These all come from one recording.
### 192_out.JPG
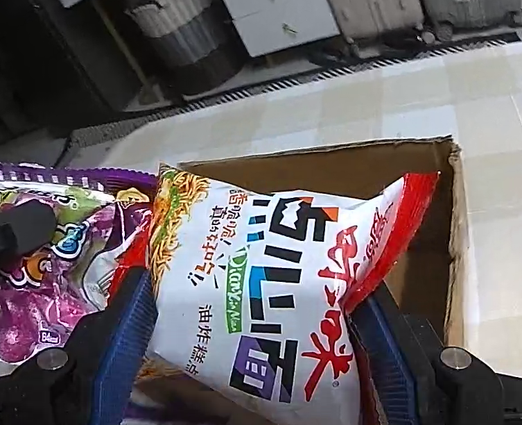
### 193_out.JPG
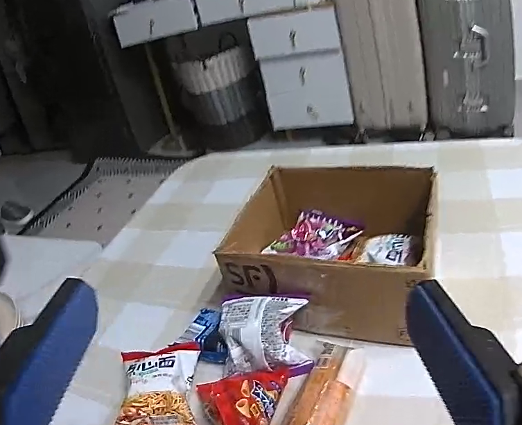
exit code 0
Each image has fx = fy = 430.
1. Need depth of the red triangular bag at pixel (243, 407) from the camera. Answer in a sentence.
It's roughly 34 centimeters from the lens.
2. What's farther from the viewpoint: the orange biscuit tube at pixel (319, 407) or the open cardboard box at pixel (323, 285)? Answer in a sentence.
It would be the open cardboard box.
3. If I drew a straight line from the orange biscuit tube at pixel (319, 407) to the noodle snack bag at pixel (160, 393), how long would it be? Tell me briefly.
Just about 15 centimeters.
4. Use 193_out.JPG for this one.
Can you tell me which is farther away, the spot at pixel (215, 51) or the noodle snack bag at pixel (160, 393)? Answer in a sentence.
The spot at pixel (215, 51) lies farther out.
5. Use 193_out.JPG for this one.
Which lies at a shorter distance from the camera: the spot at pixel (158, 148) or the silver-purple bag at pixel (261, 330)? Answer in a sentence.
That's the silver-purple bag at pixel (261, 330).
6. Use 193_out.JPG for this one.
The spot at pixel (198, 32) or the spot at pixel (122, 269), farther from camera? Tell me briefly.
The spot at pixel (198, 32), I'd say.
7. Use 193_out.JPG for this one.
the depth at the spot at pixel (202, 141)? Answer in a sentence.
That's 224 centimeters.
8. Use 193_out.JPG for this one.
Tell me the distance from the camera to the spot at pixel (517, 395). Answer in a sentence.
I'd say 7 centimeters.
